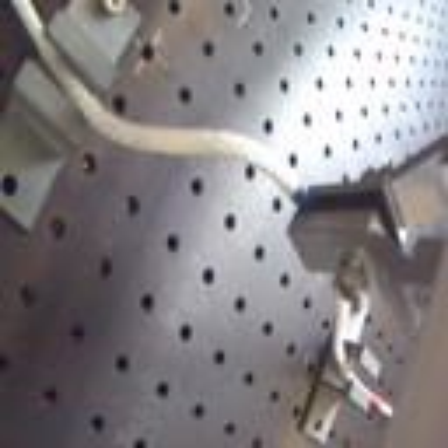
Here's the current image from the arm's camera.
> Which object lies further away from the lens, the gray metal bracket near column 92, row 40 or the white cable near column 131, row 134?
gray metal bracket
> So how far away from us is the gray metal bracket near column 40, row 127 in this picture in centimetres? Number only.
12.2
